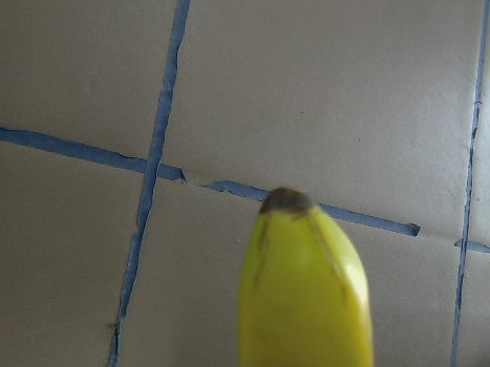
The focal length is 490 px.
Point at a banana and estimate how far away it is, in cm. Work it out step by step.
Pixel: (304, 320)
Endpoints: (239, 305), (368, 305)
Size in pixels = 368 - 239 = 129 px
True size ≈ 3.6 cm
Depth = focal length · true size / size in pixels = 490 · 3.6 / 129 = 13.7 cm
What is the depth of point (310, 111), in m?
0.437
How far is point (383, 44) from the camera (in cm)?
50.1
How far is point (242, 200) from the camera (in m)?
0.392
